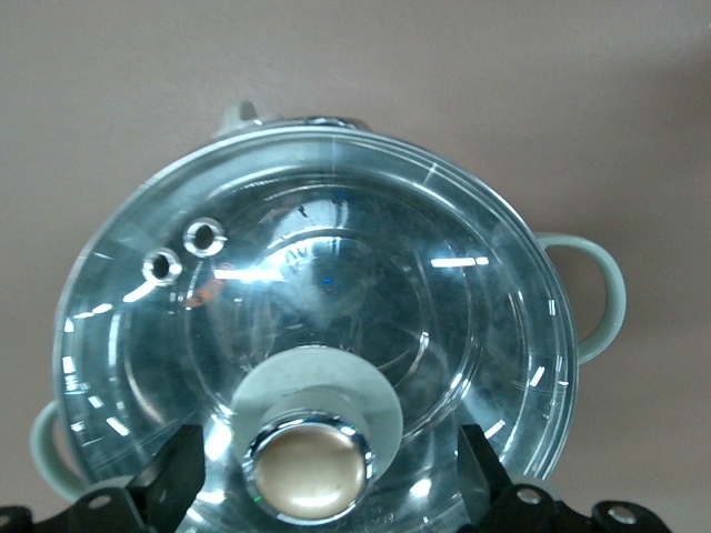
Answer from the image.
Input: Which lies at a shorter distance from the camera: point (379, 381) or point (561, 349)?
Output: point (379, 381)
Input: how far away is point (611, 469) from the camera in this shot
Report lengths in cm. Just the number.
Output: 36.0
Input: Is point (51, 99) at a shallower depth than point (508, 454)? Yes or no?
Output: no
